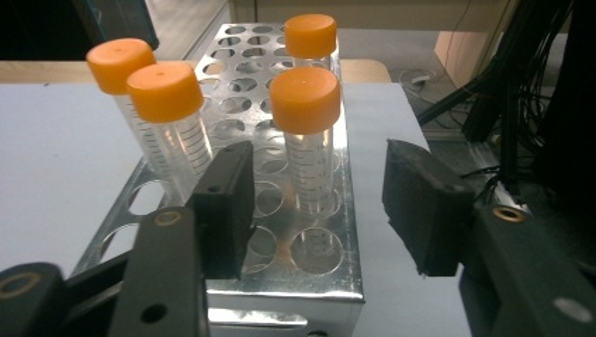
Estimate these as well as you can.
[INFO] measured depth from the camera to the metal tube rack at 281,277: 10.3cm
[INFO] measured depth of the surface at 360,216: 21.1cm
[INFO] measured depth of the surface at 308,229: 11.7cm
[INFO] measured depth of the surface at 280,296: 10.0cm
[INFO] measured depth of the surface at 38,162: 25.4cm
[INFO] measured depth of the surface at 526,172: 113.3cm
